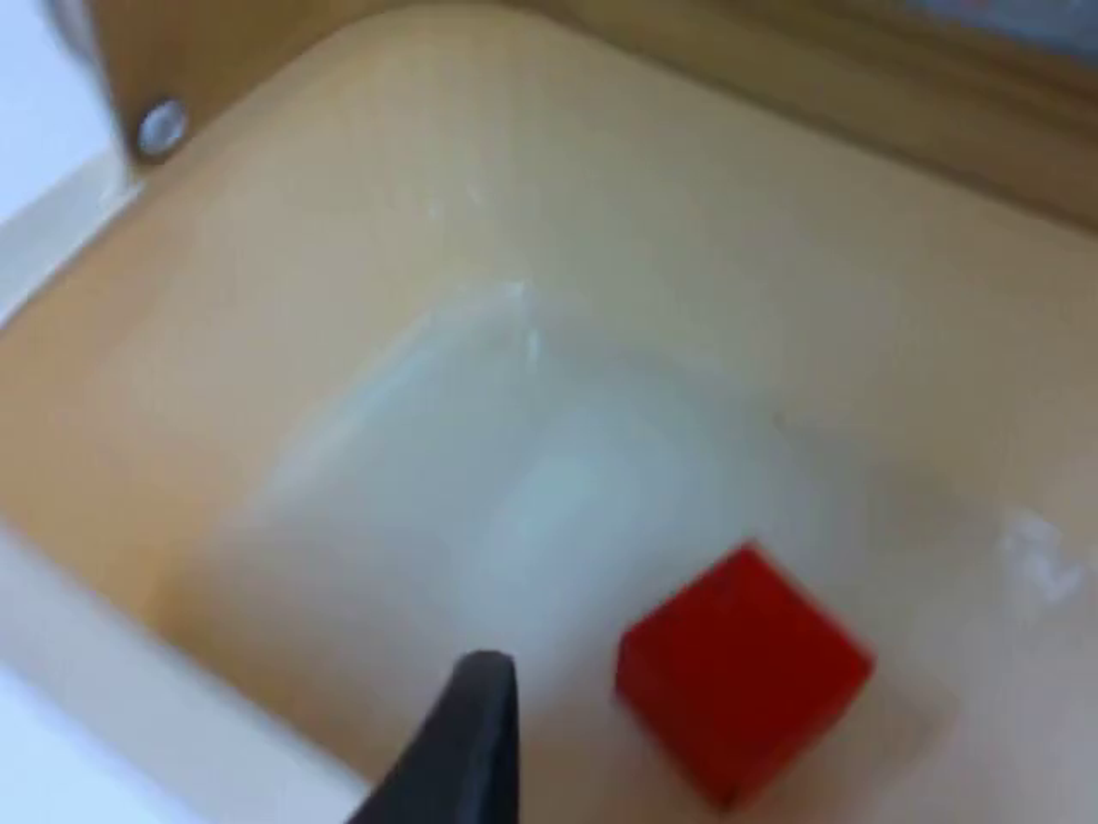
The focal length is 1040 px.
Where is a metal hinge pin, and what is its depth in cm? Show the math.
Position in the image: (163, 126)
Opposite edges: (144, 158), (178, 102)
Size in the image = sqrt((178 - 144)**2 + (158 - 102)**2) = 66 px
Real size ~ 1.7 cm
Distance from the camera = focal length * real size / size in the image = 1040 * 1.7 / 66 = 26.8 cm
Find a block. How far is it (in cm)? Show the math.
Position in the image: (742, 670)
Opposite edges: (658, 743), (813, 601)
Size in the image = sqrt((813 - 658)**2 + (743 - 601)**2) = 210 px
Real size ~ 6.1 cm
Distance from the camera = focal length * real size / size in the image = 1040 * 6.1 / 210 = 30.2 cm
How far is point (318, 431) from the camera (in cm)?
37.5
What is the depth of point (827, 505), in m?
0.360
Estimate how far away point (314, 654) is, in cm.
32.9
